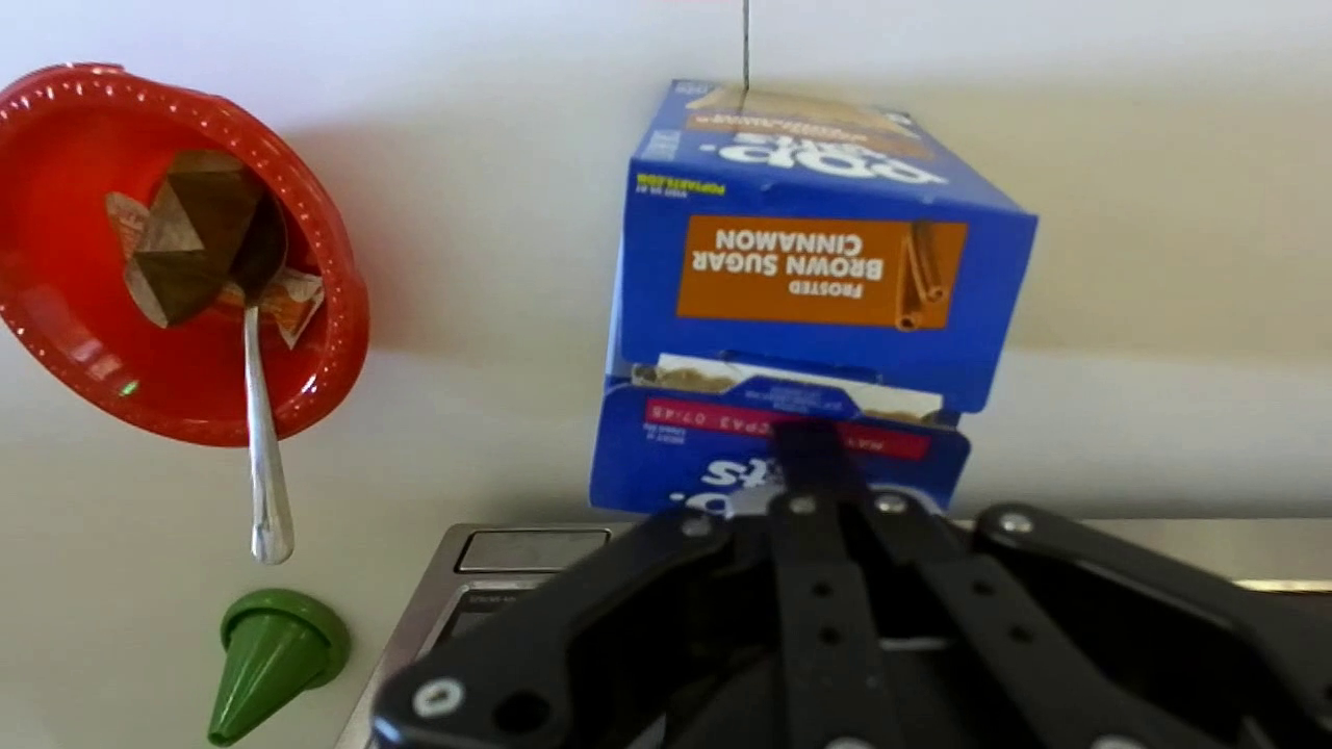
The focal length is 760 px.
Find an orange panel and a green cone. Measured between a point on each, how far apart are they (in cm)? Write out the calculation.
Orange panel: pixel (822, 272), depth ~ 16.3 cm
Green cone: pixel (278, 653), depth ~ 41.2 cm
Gap across the image ~ 29.8 cm
Depth gap = 41.2 - 16.3 = 24.9 cm
Straight-line distance = sqrt(gap across the image**2 + depth gap**2) = sqrt(29.8**2 + 24.9**2) = 38.8 cm
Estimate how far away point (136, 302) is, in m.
0.30
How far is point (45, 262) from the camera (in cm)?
30.2
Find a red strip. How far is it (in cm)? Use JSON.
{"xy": [703, 416], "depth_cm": 17.8}
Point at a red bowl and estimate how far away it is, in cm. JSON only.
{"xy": [73, 272], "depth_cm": 31.0}
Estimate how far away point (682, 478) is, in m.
0.19
